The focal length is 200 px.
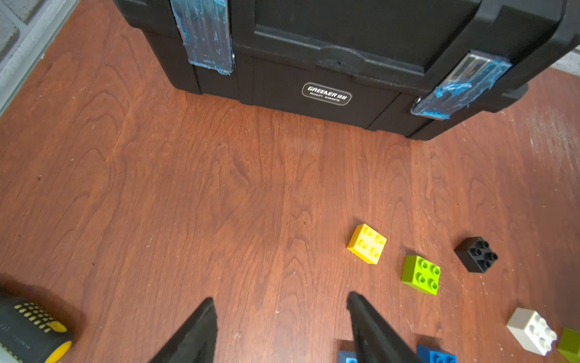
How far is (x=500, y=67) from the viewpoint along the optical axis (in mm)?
177

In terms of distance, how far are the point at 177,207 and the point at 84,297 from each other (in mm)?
113

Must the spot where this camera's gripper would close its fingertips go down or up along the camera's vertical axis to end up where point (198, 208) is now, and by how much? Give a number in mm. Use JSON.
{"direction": "up", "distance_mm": 23}

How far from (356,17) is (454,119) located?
0.605ft

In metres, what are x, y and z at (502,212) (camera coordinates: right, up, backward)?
(0.323, -0.041, -0.303)

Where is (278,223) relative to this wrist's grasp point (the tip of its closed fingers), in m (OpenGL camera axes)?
(-0.010, 0.005, -0.151)

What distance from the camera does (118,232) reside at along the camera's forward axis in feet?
0.713

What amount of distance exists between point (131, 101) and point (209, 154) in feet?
0.391

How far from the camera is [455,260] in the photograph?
10.64 inches

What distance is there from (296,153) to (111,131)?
22.9cm

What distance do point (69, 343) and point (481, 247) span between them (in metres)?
0.452

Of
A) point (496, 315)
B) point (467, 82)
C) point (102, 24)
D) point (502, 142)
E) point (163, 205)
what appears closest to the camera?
point (467, 82)

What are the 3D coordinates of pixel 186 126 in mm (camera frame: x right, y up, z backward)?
(-129, 68, -260)

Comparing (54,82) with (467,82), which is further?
(54,82)

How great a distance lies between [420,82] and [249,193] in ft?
0.698

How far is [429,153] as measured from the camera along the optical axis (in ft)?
1.021

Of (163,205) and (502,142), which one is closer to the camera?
(163,205)

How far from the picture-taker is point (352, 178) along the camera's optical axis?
278mm

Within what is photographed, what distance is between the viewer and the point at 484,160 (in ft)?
1.064

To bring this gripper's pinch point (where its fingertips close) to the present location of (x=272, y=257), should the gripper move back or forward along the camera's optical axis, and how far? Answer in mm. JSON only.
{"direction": "forward", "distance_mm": 139}

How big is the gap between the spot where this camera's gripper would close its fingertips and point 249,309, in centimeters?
14.8

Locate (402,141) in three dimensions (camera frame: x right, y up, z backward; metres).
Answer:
(0.175, 0.060, -0.308)

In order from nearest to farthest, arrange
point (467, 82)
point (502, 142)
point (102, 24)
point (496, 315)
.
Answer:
point (467, 82) < point (496, 315) < point (102, 24) < point (502, 142)

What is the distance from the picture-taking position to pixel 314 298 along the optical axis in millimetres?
230

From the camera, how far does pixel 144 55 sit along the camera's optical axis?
0.278 metres

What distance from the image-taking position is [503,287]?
27.0 centimetres

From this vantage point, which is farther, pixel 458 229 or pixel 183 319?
pixel 458 229
